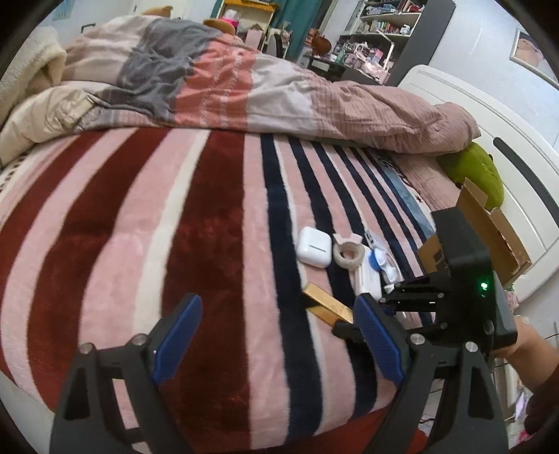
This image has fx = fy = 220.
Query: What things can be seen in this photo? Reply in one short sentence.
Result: There is a bed with a striped sheet, a bunched-up blanket, a green cushion, a cardboard box, some small objects, black gripper parts and a person's hand.
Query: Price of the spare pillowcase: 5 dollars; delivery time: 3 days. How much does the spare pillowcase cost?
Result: 5 dollars
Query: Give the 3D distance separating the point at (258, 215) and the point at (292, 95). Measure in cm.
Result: Roughly 33.4 centimeters.
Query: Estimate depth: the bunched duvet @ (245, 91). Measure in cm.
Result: Roughly 37.8 centimeters.
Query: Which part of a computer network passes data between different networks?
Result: A router
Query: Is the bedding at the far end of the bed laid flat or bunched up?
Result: Bunched up
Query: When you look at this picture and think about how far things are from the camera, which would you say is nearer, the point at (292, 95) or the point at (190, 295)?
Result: The point at (190, 295).
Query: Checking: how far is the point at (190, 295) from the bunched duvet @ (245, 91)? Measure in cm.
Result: Roughly 43.7 centimeters.
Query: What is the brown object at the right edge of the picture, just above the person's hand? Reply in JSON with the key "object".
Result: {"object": "cardboard box"}
